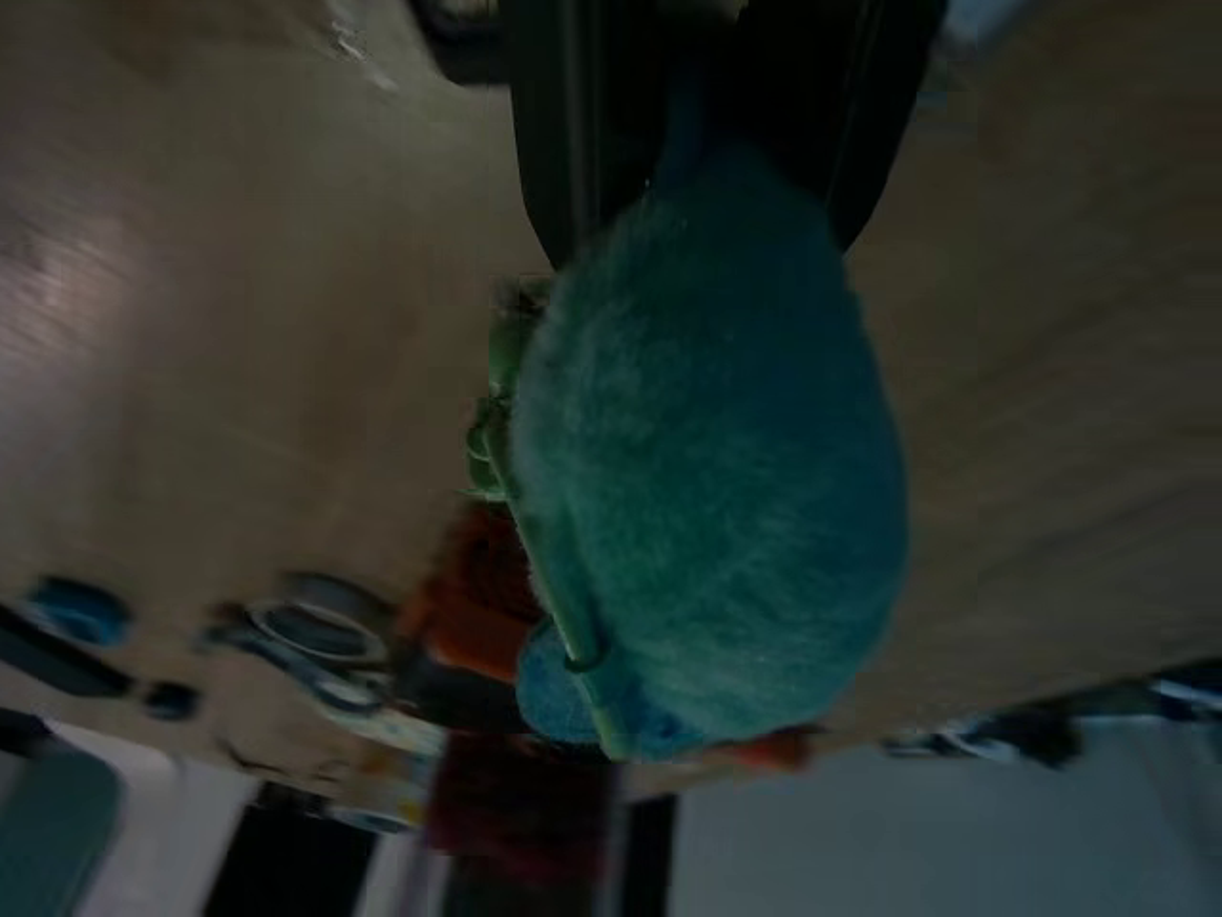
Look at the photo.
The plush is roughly 36 millimeters across.
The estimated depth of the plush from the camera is 63 millimeters.
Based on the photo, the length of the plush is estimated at 54 millimeters.
